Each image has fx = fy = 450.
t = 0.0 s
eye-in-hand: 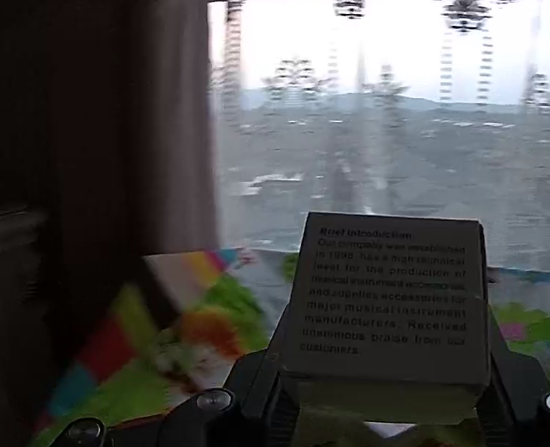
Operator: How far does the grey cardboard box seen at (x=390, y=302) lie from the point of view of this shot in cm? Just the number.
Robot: 8.9
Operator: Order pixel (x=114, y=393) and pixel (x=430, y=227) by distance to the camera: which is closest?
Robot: pixel (x=430, y=227)
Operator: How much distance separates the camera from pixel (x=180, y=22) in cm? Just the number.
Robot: 56.7
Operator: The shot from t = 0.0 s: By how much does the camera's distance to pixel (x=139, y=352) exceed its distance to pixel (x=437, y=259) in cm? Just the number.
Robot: 39.0
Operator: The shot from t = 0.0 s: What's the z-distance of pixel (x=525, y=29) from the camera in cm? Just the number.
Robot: 57.6
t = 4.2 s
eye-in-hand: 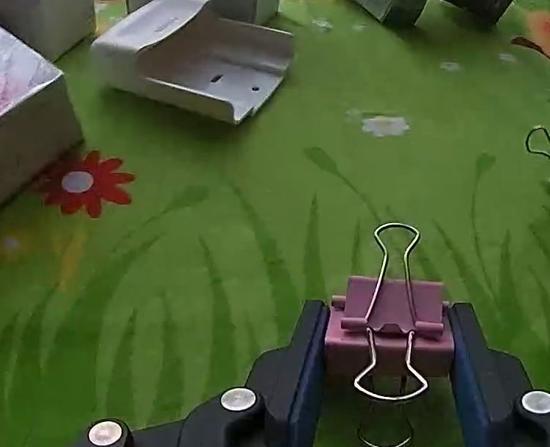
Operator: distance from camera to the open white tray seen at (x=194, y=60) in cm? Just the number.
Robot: 20.3
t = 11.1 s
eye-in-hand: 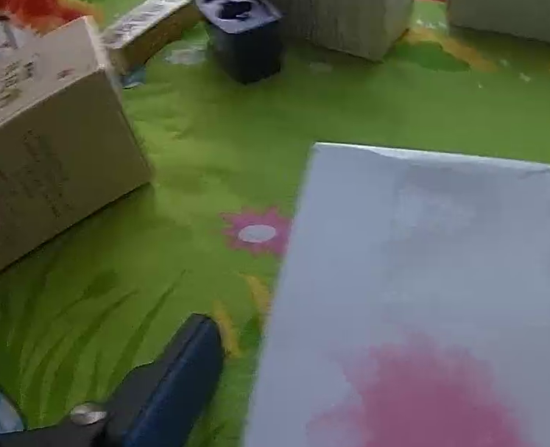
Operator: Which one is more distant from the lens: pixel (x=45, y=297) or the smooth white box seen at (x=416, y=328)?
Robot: pixel (x=45, y=297)
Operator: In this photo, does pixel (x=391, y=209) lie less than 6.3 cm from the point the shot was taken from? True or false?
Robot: false
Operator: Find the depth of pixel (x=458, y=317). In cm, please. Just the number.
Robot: 8.3
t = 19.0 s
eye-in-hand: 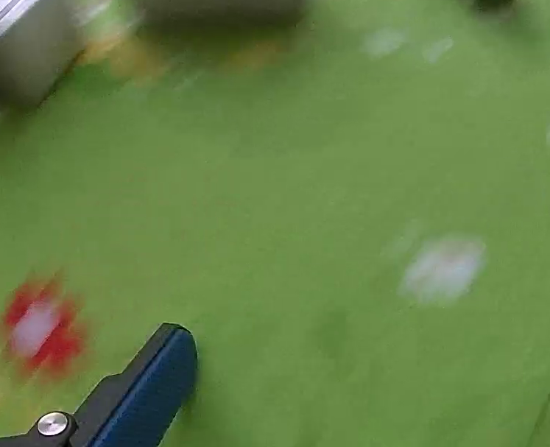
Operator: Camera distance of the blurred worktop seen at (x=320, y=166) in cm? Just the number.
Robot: 14.5
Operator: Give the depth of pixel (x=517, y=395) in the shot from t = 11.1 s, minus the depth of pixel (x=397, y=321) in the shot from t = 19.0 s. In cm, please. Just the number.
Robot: -4.7
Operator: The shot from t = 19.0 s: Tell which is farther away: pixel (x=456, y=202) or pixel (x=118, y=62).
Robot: pixel (x=118, y=62)
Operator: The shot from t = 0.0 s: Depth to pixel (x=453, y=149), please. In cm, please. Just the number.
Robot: 67.7
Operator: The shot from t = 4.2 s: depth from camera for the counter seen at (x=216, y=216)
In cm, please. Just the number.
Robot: 15.7
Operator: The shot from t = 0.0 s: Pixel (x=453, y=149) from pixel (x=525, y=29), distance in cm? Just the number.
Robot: 23.0
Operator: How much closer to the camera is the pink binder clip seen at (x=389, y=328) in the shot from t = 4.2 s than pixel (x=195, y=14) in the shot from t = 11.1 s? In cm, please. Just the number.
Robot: 12.0
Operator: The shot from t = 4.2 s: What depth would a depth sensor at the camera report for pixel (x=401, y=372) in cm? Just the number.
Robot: 10.6
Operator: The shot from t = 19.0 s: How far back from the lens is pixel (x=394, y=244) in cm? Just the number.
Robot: 12.9
